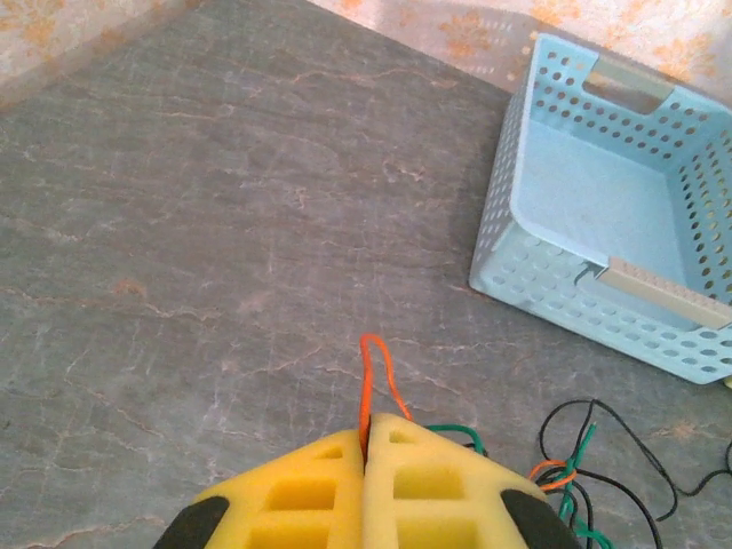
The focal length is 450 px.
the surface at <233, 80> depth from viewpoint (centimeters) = 41.7
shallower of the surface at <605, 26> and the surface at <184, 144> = surface at <184, 144>
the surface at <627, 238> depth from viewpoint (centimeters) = 41.0
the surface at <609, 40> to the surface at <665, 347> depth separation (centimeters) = 14.8
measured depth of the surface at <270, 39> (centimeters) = 47.2
